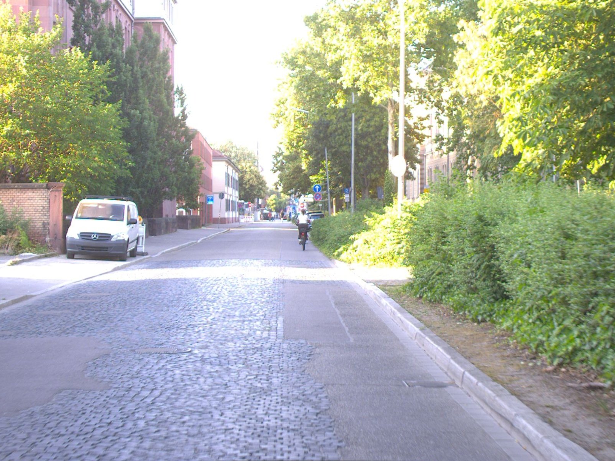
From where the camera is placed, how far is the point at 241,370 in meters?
13.7

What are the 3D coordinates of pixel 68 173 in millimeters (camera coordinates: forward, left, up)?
(43952, 8006, 1895)

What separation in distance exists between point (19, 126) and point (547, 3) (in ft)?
69.3

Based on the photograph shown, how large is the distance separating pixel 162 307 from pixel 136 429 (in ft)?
42.0

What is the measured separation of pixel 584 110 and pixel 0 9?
3390 centimetres

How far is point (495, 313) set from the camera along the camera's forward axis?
17548 mm

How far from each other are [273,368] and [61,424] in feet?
12.7

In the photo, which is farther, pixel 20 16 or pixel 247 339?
pixel 20 16

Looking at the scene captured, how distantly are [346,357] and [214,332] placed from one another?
3.11 metres

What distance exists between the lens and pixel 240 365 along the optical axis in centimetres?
1404

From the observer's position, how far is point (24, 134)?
4203 centimetres

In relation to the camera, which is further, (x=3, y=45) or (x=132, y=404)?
(x=3, y=45)

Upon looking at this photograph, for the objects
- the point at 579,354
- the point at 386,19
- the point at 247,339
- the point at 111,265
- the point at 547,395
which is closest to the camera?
the point at 547,395

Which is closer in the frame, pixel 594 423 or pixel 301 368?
pixel 594 423

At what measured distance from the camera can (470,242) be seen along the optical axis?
19266 millimetres

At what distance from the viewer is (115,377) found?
1306 centimetres

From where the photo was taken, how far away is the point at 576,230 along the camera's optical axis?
13.2m

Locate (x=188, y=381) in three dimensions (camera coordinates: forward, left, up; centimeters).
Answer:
(1290, 117, -147)

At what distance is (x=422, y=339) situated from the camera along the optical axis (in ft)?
56.5

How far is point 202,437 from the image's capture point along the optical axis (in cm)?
962

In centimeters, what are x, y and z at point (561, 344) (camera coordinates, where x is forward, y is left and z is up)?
(1317, -253, -113)

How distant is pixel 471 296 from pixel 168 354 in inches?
253

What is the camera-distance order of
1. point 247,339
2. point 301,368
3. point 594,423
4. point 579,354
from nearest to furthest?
point 594,423 < point 579,354 < point 301,368 < point 247,339
